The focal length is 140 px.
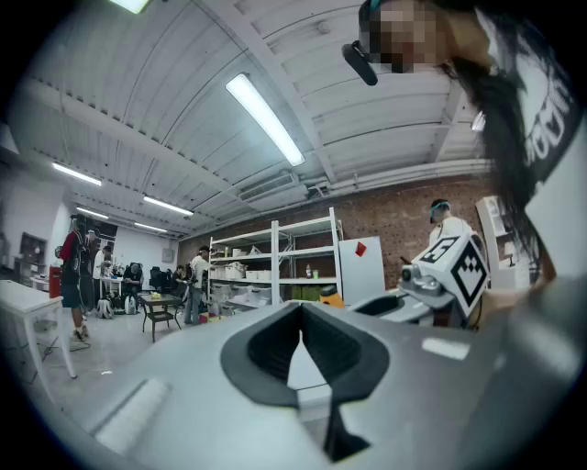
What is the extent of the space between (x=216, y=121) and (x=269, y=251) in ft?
8.46

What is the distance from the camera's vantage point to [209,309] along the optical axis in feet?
8.55

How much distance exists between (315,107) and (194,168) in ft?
7.00

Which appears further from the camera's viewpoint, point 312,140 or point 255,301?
point 255,301

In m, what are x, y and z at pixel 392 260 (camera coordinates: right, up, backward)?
(1.559, -0.418, -1.975)

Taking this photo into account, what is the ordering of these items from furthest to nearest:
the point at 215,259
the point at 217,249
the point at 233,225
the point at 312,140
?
the point at 233,225 > the point at 217,249 > the point at 215,259 > the point at 312,140

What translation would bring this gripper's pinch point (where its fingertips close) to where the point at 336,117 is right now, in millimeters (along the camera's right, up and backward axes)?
(502, 1546, -1317)

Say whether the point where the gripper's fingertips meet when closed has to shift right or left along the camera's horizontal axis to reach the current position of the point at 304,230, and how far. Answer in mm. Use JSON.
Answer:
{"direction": "right", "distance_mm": 134}

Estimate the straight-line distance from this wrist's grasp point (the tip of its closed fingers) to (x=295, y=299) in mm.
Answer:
2297

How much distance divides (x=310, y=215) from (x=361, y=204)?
1.03 meters

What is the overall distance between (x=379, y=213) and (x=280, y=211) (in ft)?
6.88

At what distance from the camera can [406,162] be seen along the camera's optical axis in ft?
6.72

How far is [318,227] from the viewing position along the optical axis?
230.6 cm

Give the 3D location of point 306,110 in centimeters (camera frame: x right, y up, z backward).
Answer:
(11.8, 138.4, -123.8)

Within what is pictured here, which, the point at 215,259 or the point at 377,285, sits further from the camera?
the point at 215,259

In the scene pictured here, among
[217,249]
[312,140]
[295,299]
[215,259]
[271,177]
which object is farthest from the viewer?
[217,249]

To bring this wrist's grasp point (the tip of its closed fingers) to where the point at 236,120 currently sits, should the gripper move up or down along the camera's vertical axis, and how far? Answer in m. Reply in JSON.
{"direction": "up", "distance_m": 1.493}

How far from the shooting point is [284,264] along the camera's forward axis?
2778 mm

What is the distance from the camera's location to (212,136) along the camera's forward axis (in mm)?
1531

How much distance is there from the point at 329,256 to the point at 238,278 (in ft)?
5.76

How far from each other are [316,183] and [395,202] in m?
1.46

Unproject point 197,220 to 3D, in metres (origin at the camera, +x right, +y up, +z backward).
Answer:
(-3.525, 0.495, -4.343)

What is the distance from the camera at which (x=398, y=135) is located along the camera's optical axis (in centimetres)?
152.6

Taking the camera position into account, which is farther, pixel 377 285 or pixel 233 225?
pixel 233 225

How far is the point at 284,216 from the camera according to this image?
3.12m

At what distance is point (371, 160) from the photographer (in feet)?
6.90

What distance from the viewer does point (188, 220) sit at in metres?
4.25
